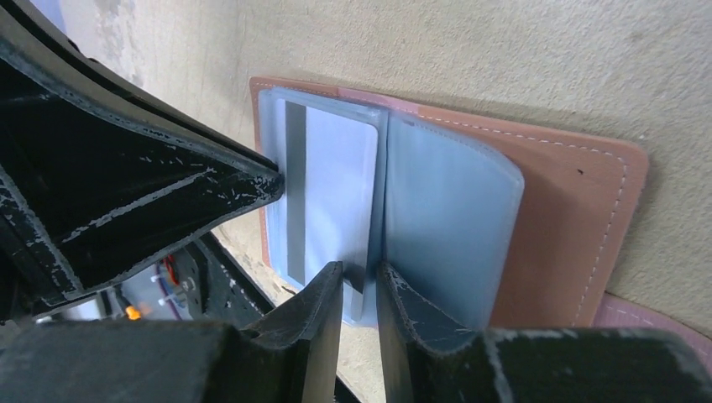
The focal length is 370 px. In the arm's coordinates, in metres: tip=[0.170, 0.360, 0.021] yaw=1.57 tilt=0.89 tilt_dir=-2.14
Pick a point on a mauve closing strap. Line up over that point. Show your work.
Mauve closing strap: at (619, 314)
Where the gripper would land: (358, 271)
Gap right in the image: about 0.085 m
Gap up in the image: about 0.018 m (as if seen from straight overhead; perspective puts the point's pixel below the landing spot)
Image right, in the arm's axes = (cos(yaw), sin(yaw)) = (cos(1.57), sin(1.57)) = (0.001, 1.000)
Image up, in the arm's axes = (-sin(yaw), cos(yaw)) = (-1.000, 0.001)
Move = gap right * image right + gap up * image up = 0.085 * (0.001, 1.000) + 0.018 * (-1.000, 0.001) = (-0.018, 0.085) m
Target = tip + move = (0.170, 0.360) + (-0.018, 0.085) = (0.152, 0.445) m
Length of the move = sqrt((-0.018)^2 + 0.085^2) = 0.087 m
Lined up before moving (within 0.02 m)? 0.087 >= 0.02, so no
